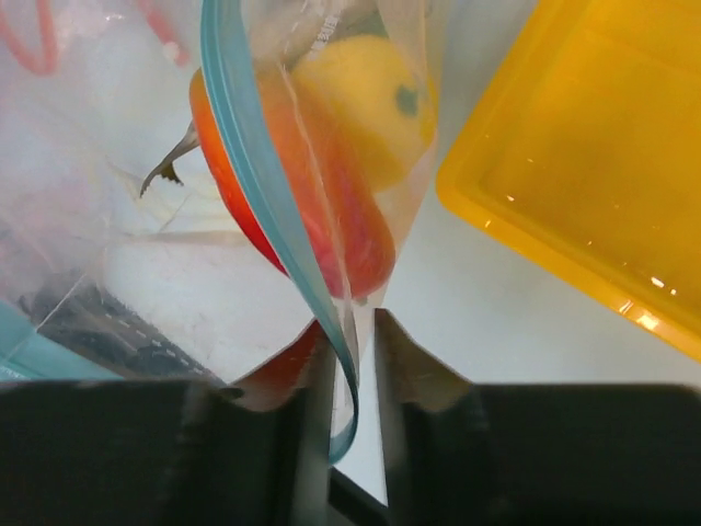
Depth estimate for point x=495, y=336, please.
roughly 0.303 meters
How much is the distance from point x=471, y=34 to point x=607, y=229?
roughly 0.160 meters
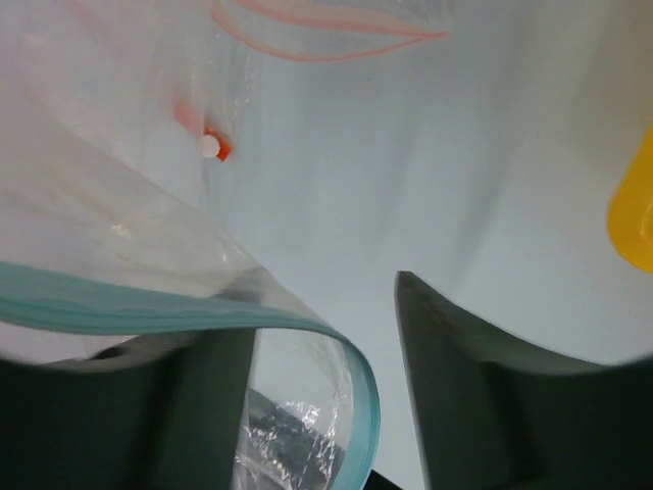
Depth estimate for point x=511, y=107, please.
roughly 0.187 meters
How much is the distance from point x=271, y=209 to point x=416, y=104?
roughly 0.126 meters
